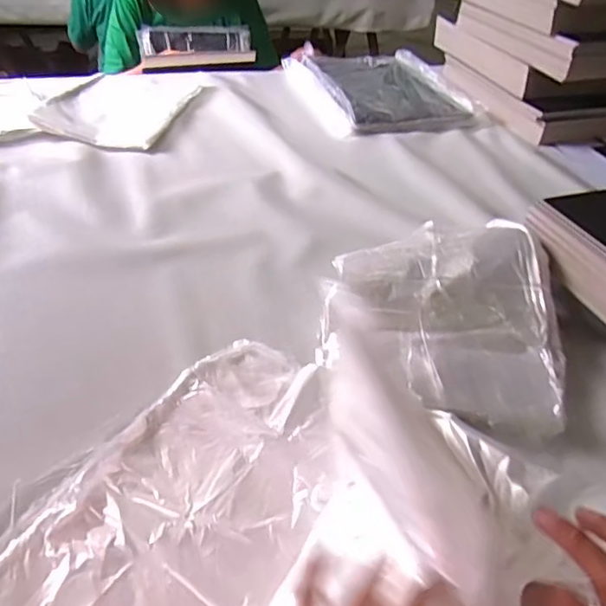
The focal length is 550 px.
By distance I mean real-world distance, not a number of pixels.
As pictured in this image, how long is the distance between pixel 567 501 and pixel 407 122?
784mm

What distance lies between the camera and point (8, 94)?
98.1 centimetres

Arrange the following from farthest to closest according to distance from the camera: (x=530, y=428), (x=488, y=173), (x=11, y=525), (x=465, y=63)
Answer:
(x=465, y=63) > (x=488, y=173) > (x=530, y=428) > (x=11, y=525)

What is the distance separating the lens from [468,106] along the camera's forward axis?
3.466ft

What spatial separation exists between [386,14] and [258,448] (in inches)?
87.48

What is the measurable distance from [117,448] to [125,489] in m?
0.040

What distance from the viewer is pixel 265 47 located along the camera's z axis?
5.127ft

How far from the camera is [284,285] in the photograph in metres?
0.659

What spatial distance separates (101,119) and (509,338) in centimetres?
74.7

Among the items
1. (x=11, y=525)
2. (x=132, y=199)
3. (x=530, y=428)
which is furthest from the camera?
(x=132, y=199)

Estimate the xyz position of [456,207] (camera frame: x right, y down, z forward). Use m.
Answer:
(0.229, -0.142, 0.822)

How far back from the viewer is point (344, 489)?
427mm

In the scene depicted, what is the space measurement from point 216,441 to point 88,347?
187 mm

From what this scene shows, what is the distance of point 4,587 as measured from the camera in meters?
0.371

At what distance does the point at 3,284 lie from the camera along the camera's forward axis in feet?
2.080

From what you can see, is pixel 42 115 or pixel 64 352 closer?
pixel 64 352

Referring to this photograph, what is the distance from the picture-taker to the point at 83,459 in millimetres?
457

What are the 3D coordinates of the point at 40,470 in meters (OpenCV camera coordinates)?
(-0.213, 0.136, 0.448)

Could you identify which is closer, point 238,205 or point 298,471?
point 298,471

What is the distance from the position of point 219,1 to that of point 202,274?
3.474 ft

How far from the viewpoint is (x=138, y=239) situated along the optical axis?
71.3cm

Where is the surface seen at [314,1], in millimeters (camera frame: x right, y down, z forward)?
(47, -1204, 2202)

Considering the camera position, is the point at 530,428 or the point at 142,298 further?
the point at 142,298
